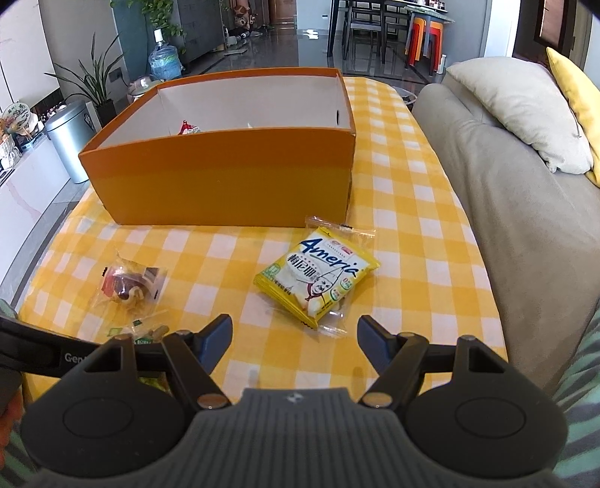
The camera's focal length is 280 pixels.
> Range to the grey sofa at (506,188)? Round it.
Approximately 39 cm
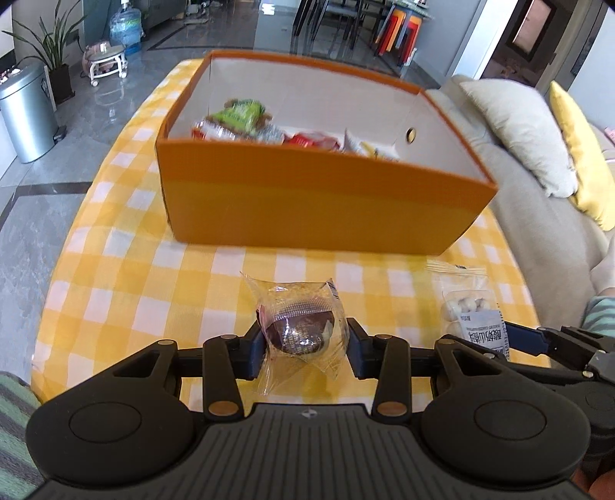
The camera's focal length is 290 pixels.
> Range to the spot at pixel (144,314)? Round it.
Approximately 20 cm
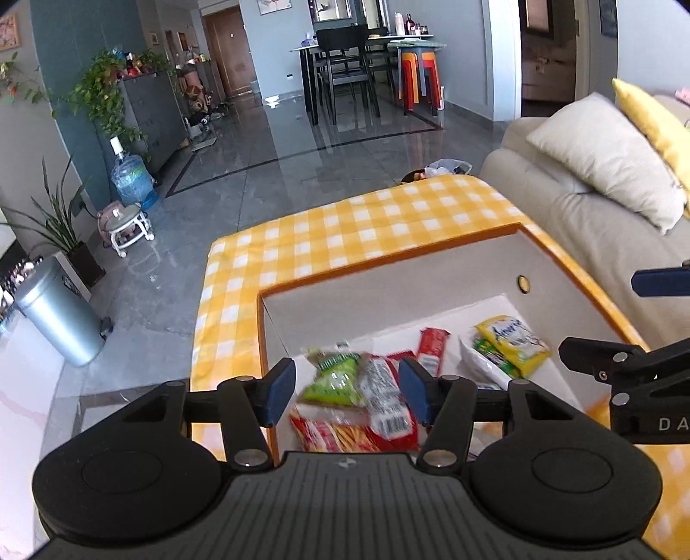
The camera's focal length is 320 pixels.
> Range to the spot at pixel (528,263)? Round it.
Approximately 32 cm
